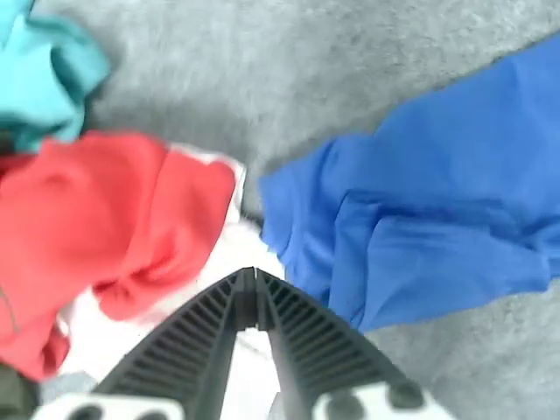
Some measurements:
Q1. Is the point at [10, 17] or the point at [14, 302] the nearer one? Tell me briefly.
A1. The point at [14, 302] sits closer.

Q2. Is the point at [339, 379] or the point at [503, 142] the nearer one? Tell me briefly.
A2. The point at [339, 379] sits closer.

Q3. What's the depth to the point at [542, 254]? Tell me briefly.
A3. Somewhere near 24.3 centimetres.

